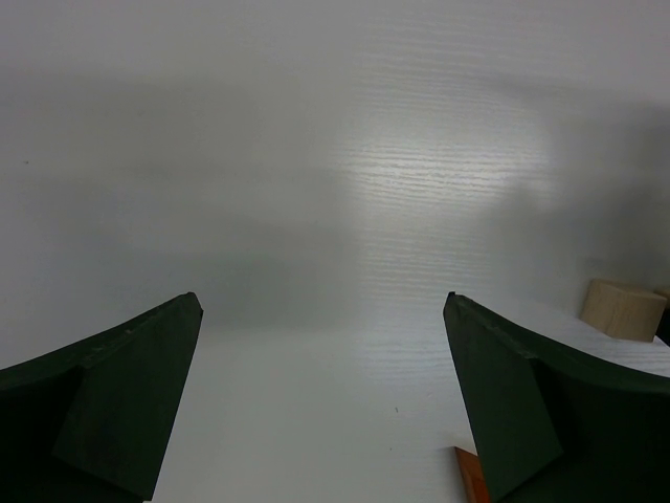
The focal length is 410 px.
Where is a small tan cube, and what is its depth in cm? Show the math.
Pixel: (626, 311)
Edges: (614, 336), (631, 285)
Apparent size = sqrt((631 - 614)^2 + (336 - 285)^2) = 54 px
True size: about 3.4 cm
Depth = focal length * true size / apparent size = 410 * 3.4 / 54 = 25.8 cm
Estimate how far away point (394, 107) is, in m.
0.231
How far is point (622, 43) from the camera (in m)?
0.235
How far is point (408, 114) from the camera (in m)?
0.232
